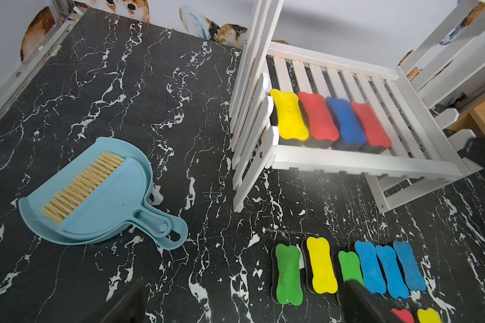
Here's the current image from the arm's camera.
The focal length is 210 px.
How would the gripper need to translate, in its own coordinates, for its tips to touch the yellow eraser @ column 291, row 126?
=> 5.1 cm right, then 3.0 cm up, then 15.9 cm forward
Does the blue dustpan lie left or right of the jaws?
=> Left
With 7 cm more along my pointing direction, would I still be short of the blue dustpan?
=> Yep
